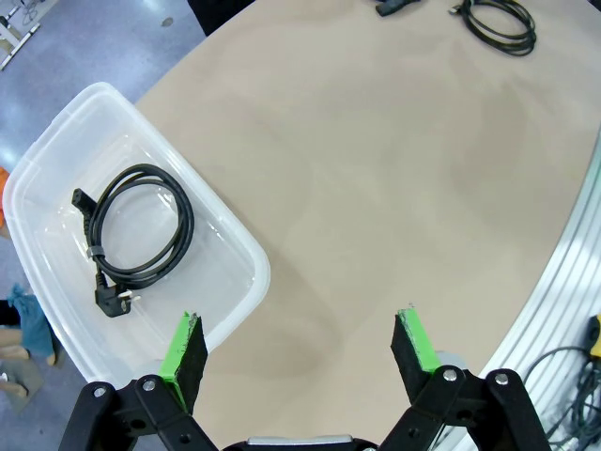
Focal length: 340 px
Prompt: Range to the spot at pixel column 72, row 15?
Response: 180 cm

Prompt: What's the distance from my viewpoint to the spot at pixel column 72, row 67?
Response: 165 cm

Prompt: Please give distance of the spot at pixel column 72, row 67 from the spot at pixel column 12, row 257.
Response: 123 cm

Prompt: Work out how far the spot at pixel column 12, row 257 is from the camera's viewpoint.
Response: 140 cm

